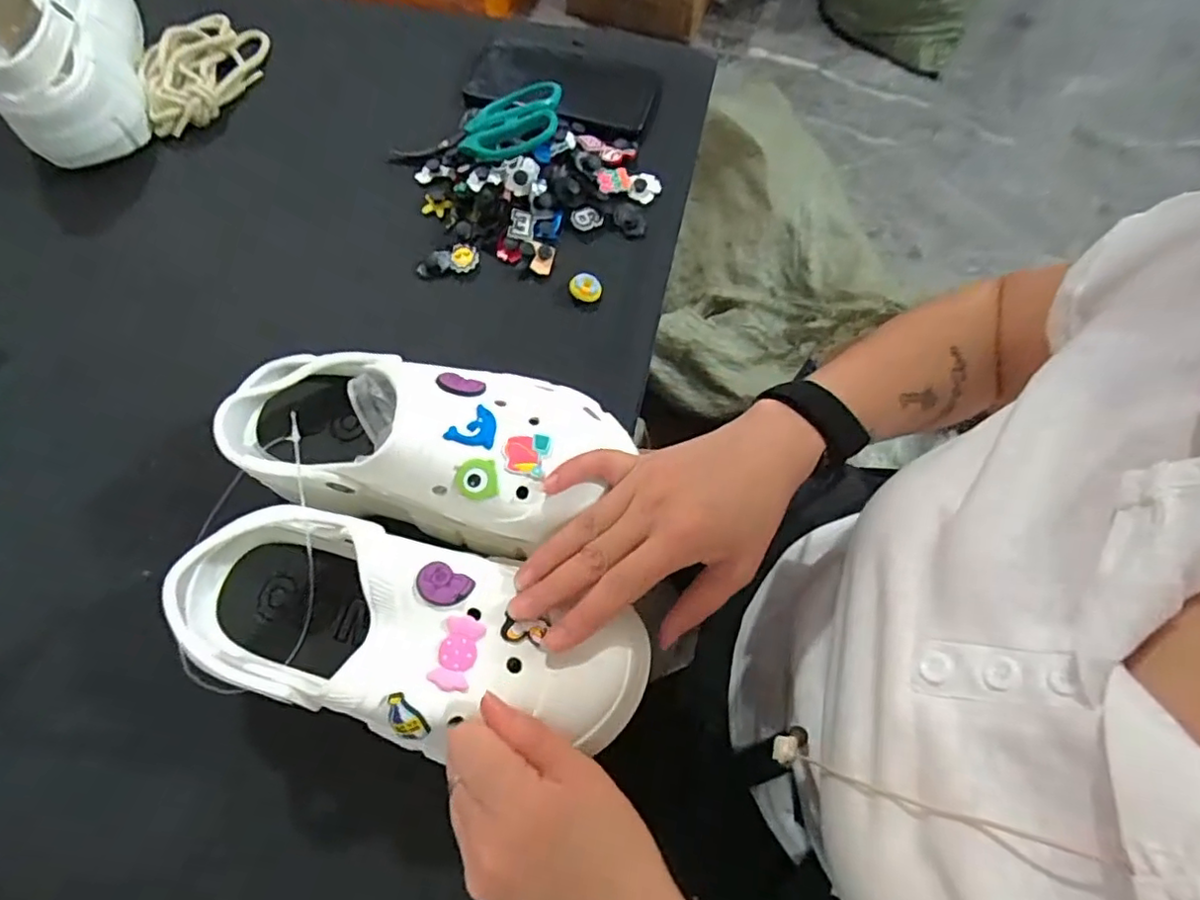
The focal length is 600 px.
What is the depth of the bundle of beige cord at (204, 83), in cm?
53.1
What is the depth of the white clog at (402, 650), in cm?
29.5
